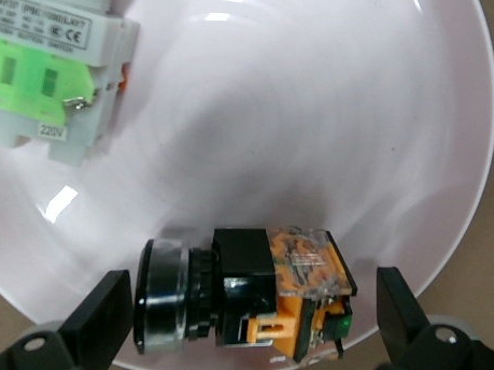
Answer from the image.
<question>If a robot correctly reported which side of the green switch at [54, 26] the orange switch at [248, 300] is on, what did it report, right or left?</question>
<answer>right</answer>
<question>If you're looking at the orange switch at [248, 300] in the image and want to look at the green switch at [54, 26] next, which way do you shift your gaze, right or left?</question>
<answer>left</answer>
